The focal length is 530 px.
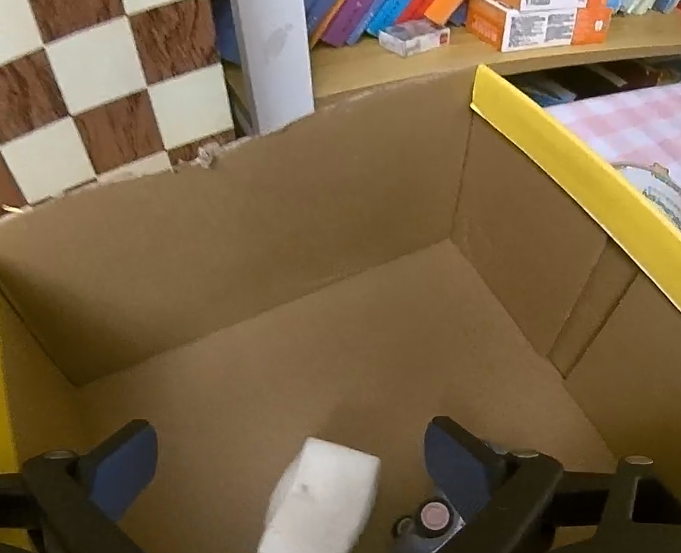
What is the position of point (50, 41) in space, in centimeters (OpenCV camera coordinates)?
(-9.6, -8.2, 14.5)

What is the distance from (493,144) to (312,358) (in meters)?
0.137

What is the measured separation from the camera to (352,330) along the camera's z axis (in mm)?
271

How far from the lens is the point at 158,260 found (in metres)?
0.213

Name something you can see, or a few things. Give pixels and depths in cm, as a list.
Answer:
- white block (320, 504): 17.6 cm
- chessboard (11, 12): 13.1 cm
- small purple-grey toy (425, 521): 16.6 cm

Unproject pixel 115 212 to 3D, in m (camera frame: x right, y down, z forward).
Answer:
(-0.085, -0.025, 0.186)

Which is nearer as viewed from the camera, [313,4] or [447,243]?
[447,243]

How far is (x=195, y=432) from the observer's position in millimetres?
233

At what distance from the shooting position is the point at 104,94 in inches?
6.70

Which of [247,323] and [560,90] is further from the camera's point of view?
[560,90]

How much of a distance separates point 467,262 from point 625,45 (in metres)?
0.350

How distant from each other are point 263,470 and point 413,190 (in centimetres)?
15.4

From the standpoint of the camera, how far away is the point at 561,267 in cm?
22.4

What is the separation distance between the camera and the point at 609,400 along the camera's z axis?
22.0 centimetres

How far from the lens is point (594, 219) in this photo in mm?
193

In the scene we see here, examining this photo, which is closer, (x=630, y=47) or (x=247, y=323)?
(x=247, y=323)

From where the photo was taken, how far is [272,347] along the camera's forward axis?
0.264 meters

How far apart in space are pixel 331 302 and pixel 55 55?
0.605 feet
